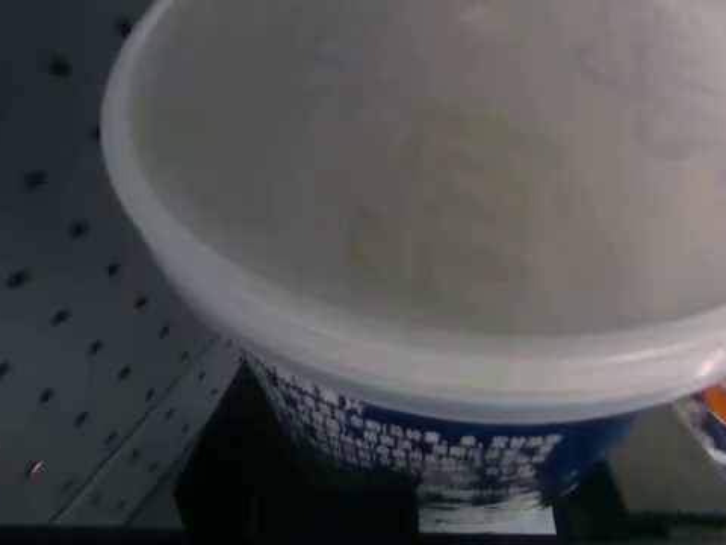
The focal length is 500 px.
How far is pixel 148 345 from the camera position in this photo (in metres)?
0.23

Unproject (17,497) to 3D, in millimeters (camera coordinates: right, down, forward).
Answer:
(-140, 91, 205)

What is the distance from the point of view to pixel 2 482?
0.20 metres

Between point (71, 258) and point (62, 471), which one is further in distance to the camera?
point (62, 471)

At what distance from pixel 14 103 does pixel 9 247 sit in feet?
0.15

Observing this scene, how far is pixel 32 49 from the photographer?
142 millimetres

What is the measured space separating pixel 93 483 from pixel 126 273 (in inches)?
4.37

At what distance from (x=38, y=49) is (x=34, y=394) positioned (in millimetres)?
124

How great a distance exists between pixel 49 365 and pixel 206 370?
3.76 inches

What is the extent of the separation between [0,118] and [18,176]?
0.02 m

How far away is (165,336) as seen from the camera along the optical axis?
0.24 m

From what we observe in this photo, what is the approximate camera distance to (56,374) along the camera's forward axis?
19.7 cm

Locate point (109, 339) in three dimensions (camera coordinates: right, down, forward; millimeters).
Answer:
(-106, 28, 213)

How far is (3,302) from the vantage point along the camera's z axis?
0.548ft

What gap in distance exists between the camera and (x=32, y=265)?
17.0 centimetres

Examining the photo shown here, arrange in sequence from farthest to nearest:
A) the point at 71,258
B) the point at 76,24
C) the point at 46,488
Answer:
the point at 46,488
the point at 71,258
the point at 76,24

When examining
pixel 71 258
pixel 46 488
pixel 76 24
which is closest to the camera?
pixel 76 24

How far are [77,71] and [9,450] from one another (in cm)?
14.3

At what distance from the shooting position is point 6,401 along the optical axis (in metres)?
0.18

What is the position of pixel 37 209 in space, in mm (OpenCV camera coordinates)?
(-104, -20, 163)

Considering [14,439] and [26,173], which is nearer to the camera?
[26,173]

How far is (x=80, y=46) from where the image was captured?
0.15 meters
